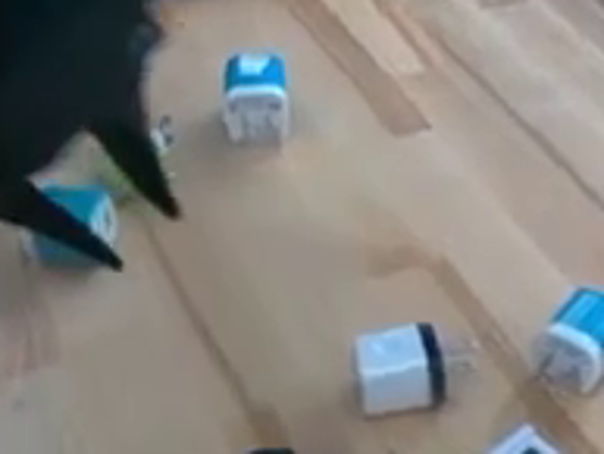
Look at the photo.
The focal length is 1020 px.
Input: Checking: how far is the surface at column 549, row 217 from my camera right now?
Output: 51.3 cm
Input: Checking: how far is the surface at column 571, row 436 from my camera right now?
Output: 40.8 cm
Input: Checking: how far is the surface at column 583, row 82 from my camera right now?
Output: 60.2 cm
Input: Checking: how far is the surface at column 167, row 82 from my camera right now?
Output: 62.7 cm
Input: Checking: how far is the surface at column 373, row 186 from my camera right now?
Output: 54.3 cm
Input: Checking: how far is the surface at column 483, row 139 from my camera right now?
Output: 56.8 cm
